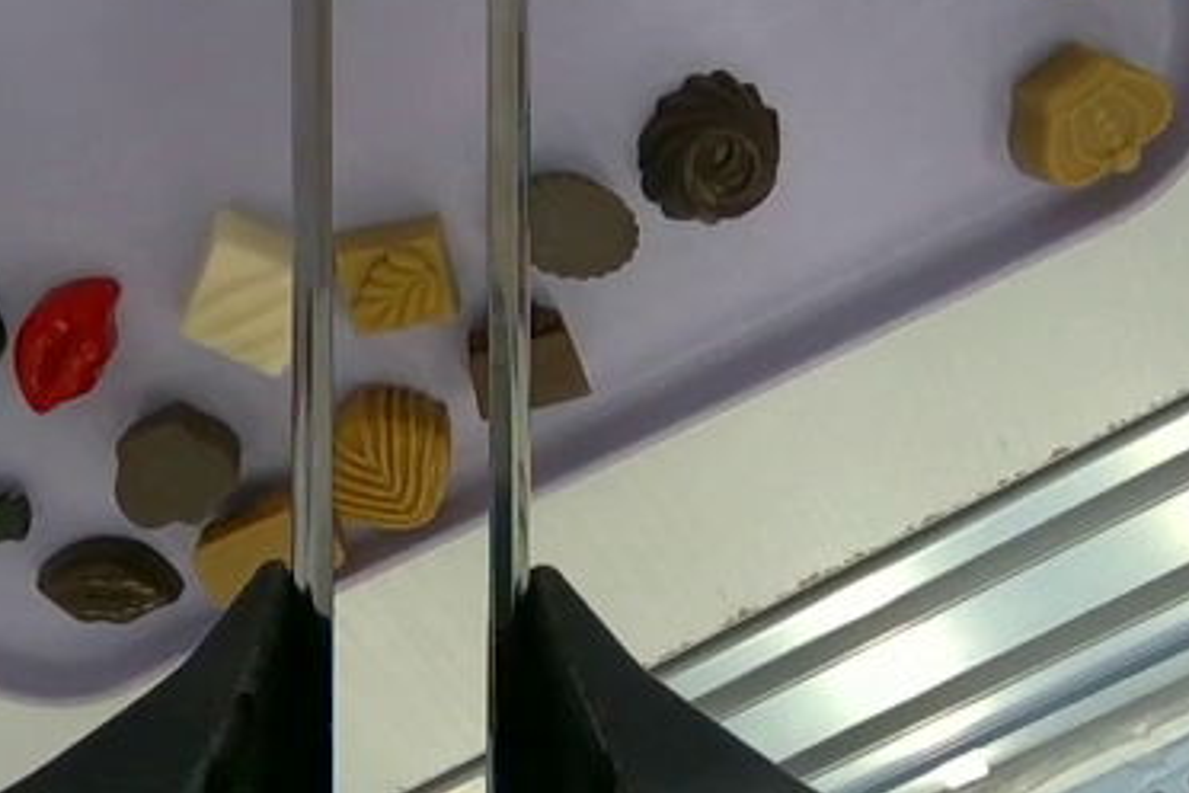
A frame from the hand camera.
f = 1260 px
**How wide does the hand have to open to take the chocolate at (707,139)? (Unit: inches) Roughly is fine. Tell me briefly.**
Maybe 1 inch.

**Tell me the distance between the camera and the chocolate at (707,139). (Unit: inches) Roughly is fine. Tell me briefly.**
9 inches, roughly.

